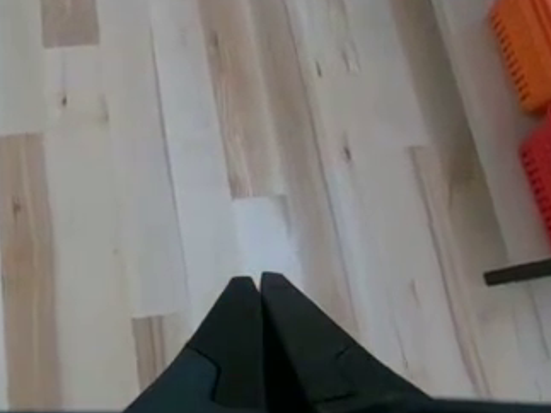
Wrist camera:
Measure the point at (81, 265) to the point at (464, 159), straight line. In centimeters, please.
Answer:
32.9 cm
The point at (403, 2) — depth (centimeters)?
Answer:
52.9 cm
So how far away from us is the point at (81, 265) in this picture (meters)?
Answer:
0.399 m
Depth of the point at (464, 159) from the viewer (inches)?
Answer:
19.5 in
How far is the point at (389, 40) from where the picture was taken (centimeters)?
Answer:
51.3 cm
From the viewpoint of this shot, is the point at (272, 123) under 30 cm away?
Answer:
no
